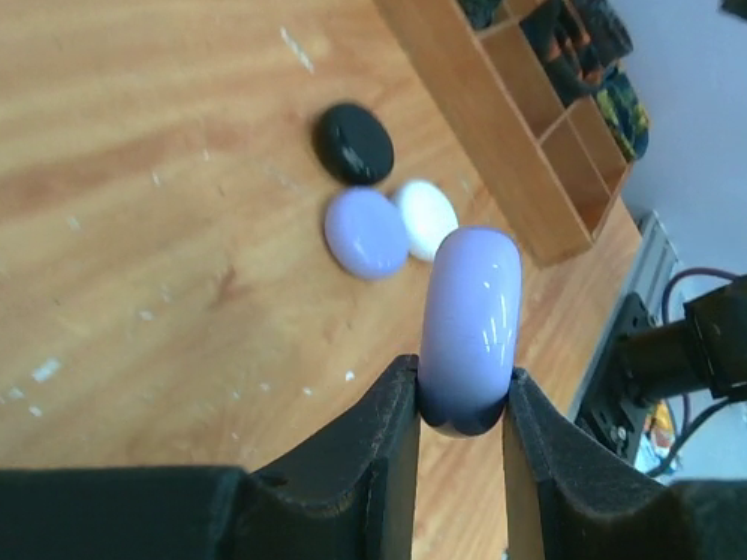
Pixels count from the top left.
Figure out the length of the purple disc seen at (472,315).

Around 4.5 centimetres, longest side.

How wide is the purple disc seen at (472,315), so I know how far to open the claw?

2.0 centimetres, roughly.

